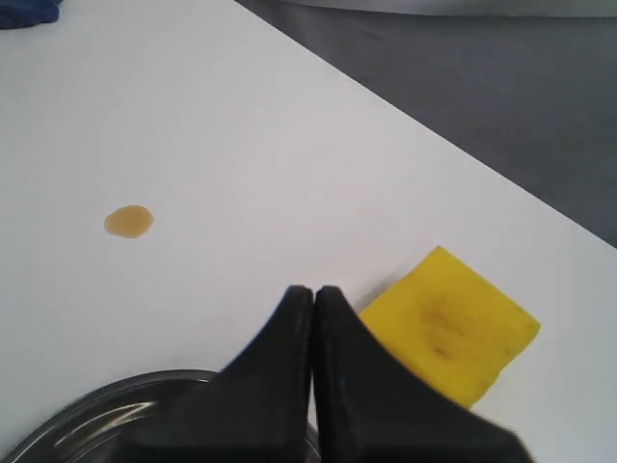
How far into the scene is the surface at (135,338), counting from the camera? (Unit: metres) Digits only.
0.393
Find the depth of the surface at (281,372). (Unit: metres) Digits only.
0.075
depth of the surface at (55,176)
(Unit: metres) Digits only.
0.491
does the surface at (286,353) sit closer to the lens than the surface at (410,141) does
Yes
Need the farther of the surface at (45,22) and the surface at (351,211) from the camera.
surface at (45,22)
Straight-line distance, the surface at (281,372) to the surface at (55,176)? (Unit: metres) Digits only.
0.491
